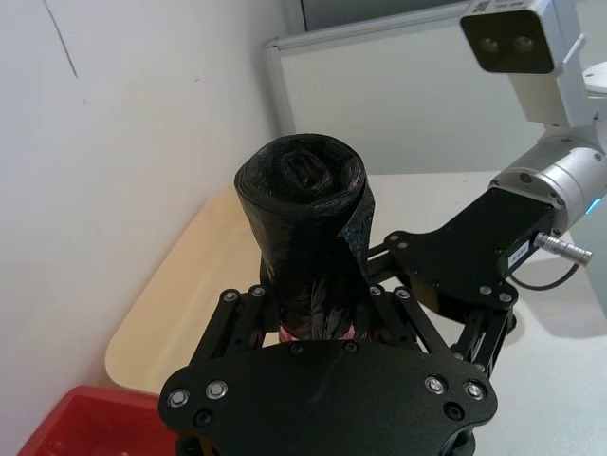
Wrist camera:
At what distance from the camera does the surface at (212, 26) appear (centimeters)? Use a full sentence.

The estimated depth of the surface at (212, 26) from the camera is 59.9 cm.

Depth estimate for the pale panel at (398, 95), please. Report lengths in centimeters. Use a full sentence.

The distance from the camera to the pale panel at (398, 95) is 74.9 cm.

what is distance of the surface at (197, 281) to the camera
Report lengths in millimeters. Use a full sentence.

The distance from the camera to the surface at (197, 281) is 549 mm.

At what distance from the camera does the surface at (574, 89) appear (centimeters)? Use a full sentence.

The distance from the camera to the surface at (574, 89) is 19.5 cm.

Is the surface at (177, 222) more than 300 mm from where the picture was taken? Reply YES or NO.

YES.

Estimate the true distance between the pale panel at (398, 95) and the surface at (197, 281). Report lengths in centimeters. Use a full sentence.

The pale panel at (398, 95) and the surface at (197, 281) sit about 53.0 cm from each other.

